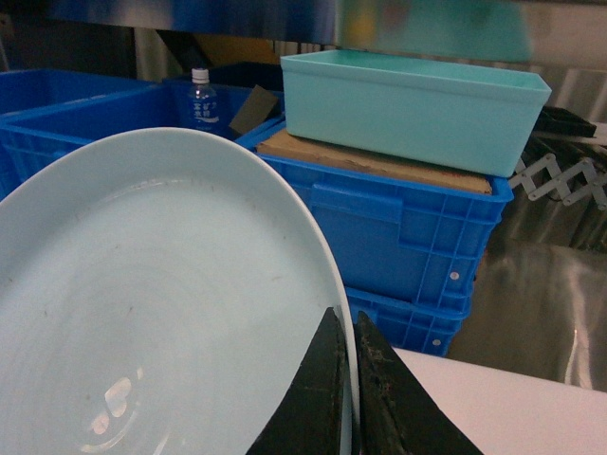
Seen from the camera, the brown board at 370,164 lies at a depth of 47.6 cm.
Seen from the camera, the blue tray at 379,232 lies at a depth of 45.2 cm.
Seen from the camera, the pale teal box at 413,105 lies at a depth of 44.9 cm.
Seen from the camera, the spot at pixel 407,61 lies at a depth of 63.7 cm.
